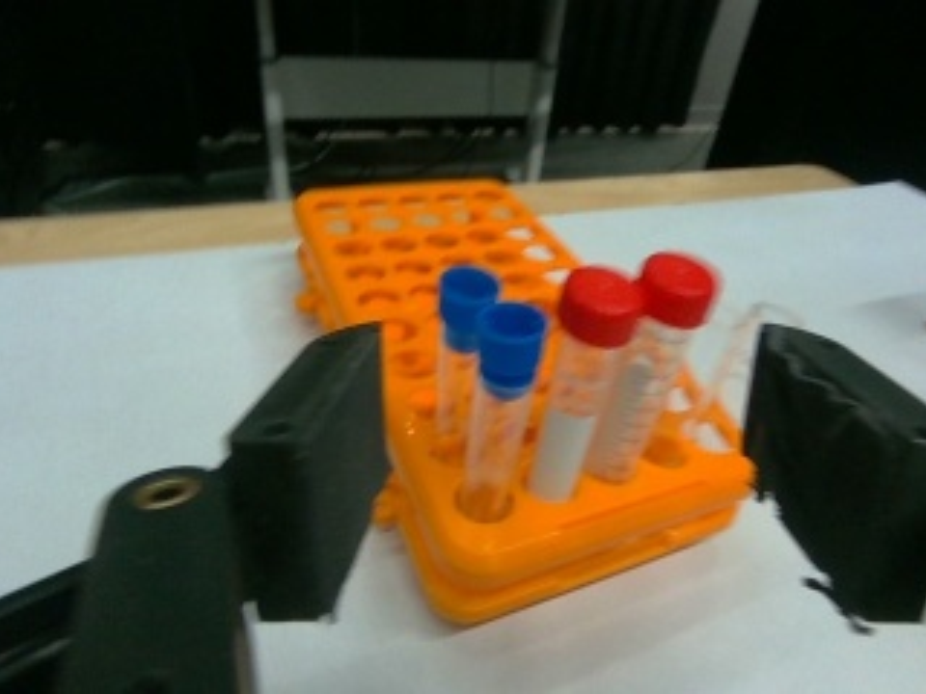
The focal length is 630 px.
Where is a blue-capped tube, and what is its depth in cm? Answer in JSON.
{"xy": [510, 325], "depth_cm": 14.9}
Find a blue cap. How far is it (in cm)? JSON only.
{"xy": [470, 281], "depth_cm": 16.4}
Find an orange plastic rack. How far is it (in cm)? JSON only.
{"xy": [389, 235], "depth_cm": 31.4}
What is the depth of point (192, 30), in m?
1.725
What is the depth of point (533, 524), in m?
0.186
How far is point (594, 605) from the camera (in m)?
0.220
